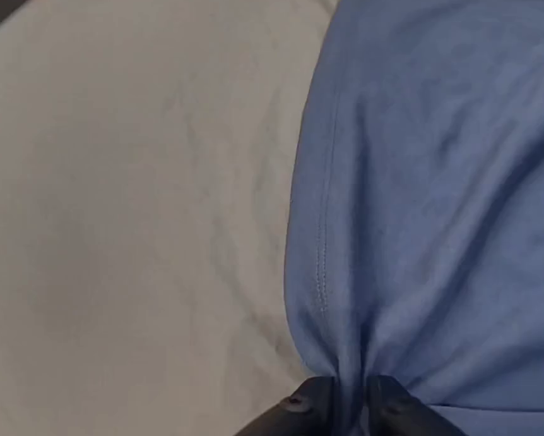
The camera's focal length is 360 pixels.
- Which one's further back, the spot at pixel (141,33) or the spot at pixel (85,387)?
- the spot at pixel (141,33)
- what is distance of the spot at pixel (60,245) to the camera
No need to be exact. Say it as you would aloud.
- seven inches
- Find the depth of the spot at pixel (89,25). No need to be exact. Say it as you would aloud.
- fourteen inches
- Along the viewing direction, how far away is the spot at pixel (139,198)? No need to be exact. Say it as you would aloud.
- seven inches
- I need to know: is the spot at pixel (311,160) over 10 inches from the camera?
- no
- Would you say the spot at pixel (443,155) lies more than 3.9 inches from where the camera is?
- yes
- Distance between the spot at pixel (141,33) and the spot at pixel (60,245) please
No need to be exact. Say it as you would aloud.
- nine inches
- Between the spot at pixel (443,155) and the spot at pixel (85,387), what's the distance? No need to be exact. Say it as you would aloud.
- eight inches
